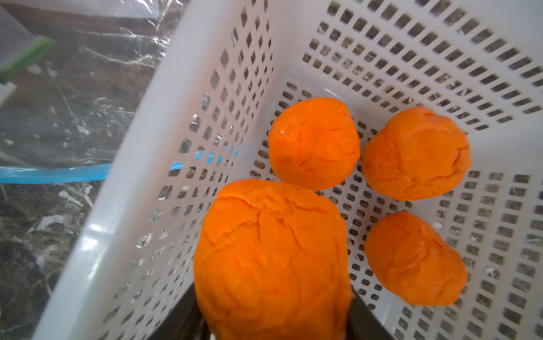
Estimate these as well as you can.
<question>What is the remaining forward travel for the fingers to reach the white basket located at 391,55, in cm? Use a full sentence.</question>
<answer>The remaining forward travel before the fingers are even with the white basket located at 391,55 is 9.5 cm.</answer>
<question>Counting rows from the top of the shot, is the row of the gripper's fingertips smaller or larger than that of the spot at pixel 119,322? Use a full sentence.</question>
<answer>The row number is smaller for the gripper's fingertips.</answer>
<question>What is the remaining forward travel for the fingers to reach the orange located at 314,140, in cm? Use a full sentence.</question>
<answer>The remaining forward travel before the fingers are even with the orange located at 314,140 is 5.7 cm.</answer>
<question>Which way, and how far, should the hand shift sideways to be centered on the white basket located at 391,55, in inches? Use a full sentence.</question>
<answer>The sideways correction needed to align the end effector with the white basket located at 391,55 is 3.4 in right.</answer>
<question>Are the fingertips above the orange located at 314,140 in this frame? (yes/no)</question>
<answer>No.</answer>
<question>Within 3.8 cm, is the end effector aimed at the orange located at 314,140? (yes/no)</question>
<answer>No</answer>
